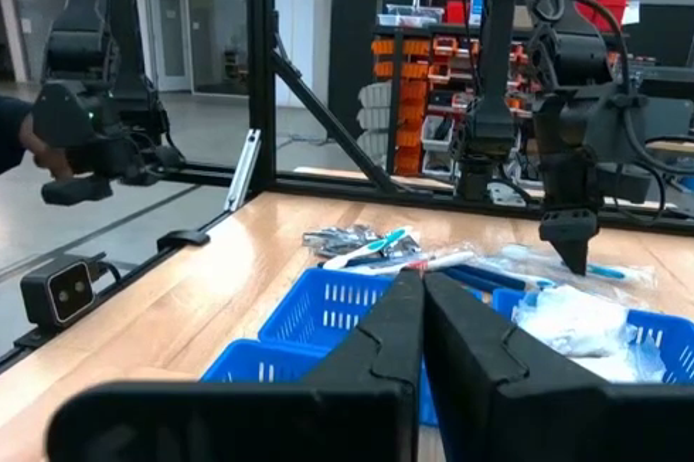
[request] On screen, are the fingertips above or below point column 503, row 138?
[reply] below
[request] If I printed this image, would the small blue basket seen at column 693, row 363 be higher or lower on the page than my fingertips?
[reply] lower
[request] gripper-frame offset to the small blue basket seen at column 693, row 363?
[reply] right by 21.6 cm, then down by 16.1 cm, then forward by 16.7 cm
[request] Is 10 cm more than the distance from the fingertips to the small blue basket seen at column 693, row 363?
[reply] no
